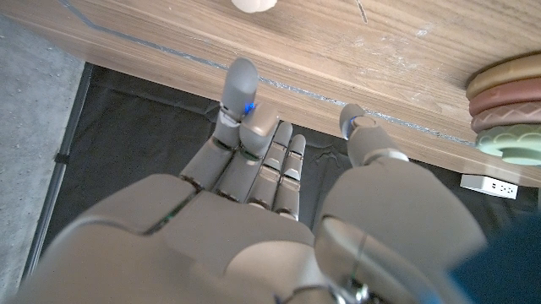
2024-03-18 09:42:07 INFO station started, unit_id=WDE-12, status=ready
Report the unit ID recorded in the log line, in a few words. WDE-12
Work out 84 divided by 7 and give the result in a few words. It is 12.
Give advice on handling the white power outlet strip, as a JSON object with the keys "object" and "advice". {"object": "white power outlet strip", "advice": "Keep it dry and do not poke anything into the sockets."}
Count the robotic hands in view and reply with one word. One
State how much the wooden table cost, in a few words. Can't tell from the photo.
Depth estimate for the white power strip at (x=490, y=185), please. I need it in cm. Somewhere near 64.7 centimetres.
